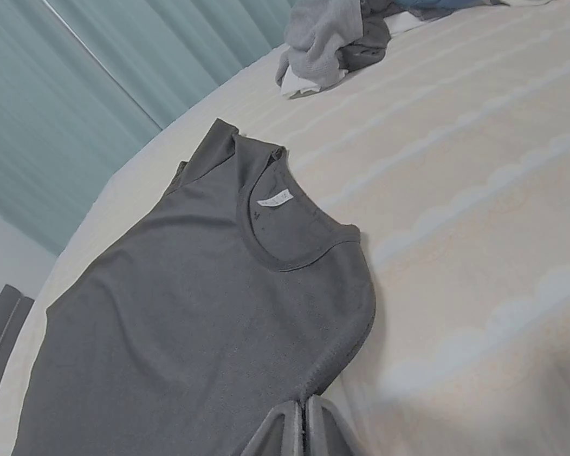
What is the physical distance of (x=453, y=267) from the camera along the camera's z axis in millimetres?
135

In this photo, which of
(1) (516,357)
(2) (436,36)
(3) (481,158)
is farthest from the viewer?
(2) (436,36)

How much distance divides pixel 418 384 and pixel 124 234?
0.52 m

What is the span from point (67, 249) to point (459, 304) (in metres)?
1.25

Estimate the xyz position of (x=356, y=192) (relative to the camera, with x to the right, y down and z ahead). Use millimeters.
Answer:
(57, -29, 221)

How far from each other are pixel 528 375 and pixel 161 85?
1.81 m

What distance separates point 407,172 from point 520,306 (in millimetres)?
130

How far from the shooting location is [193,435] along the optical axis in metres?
0.14

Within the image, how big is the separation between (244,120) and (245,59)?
1.15 metres

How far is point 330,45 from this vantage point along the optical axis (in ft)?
1.19

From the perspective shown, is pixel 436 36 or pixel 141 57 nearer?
pixel 436 36

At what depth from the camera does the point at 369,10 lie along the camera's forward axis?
408 millimetres

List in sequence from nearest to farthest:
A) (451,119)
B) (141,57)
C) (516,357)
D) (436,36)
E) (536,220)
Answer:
(516,357)
(536,220)
(451,119)
(436,36)
(141,57)

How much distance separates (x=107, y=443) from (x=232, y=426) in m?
0.14

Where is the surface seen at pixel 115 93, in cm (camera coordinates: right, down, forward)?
(-98.5, -80.1, 142.9)

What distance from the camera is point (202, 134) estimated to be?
2.208ft

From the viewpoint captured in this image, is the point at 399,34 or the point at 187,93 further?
the point at 187,93

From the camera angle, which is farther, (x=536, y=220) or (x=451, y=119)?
(x=451, y=119)

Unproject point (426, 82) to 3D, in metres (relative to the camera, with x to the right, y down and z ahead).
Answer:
(0.155, -0.167, 0.276)

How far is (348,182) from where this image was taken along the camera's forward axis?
23.6 centimetres

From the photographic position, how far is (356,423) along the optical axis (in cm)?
11.0

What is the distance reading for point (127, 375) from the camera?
21.3 cm

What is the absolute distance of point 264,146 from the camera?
353 millimetres
